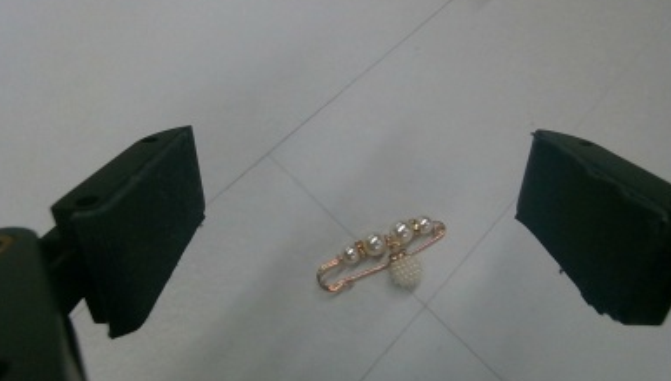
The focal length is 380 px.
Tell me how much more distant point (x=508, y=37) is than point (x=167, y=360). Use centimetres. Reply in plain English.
The gap is 5.4 cm.
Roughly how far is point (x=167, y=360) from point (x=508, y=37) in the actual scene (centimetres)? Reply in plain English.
That's roughly 21.7 cm.
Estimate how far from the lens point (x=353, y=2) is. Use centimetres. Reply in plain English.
20.2 cm, roughly.
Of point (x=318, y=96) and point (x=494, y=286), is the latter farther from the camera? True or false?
false
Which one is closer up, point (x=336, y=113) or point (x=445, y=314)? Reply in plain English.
It looks like point (x=445, y=314) is nearer.
